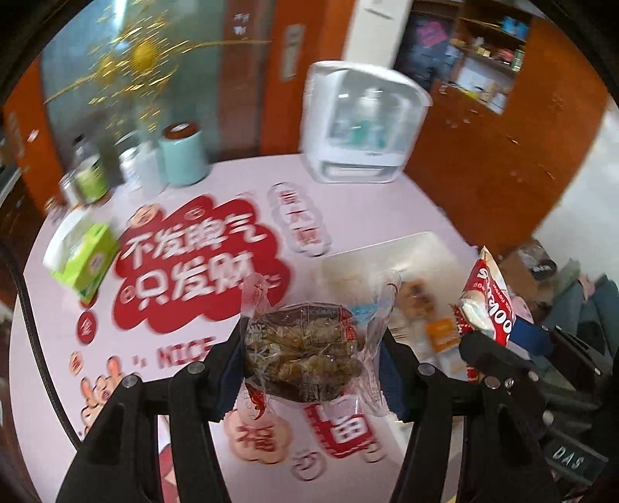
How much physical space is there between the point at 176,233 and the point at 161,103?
1.122 ft

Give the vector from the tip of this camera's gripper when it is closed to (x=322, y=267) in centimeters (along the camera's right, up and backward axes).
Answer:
(2.0, 2.8, -18.9)

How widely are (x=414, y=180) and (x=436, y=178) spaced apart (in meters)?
0.277

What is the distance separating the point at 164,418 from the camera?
223 mm

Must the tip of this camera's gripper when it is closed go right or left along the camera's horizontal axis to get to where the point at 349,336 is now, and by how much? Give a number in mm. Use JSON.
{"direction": "right", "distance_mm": 18}

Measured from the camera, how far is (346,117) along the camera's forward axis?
44.0 centimetres

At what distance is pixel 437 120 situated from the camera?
154.9cm

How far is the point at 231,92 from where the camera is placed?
46.3 cm

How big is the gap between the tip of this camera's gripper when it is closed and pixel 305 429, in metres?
0.219

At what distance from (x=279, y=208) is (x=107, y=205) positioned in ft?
1.447

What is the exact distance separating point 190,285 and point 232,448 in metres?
0.254

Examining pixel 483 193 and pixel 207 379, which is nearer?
pixel 207 379

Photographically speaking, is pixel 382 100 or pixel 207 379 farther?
pixel 382 100

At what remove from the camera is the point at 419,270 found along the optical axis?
16.83 inches

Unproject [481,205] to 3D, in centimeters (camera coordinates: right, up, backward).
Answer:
(133.6, 44.0, -143.7)

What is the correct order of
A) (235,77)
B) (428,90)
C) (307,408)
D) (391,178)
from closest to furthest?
(307,408)
(235,77)
(391,178)
(428,90)

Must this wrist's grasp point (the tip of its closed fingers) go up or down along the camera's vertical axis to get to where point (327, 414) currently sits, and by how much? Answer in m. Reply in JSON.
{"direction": "down", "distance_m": 0.167}

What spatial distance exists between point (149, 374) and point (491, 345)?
0.373m

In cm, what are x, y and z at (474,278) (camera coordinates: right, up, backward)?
(9.4, -0.9, -11.0)

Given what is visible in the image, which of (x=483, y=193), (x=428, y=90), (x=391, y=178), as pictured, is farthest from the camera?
(x=428, y=90)

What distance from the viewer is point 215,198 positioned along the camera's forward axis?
477 mm

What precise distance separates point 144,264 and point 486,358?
0.467 meters

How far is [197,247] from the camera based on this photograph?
0.394 m

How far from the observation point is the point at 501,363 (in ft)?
0.252

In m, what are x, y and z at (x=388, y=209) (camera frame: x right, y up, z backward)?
(0.195, 0.128, -0.546)

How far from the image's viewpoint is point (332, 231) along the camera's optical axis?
468mm

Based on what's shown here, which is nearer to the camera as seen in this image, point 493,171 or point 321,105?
point 321,105
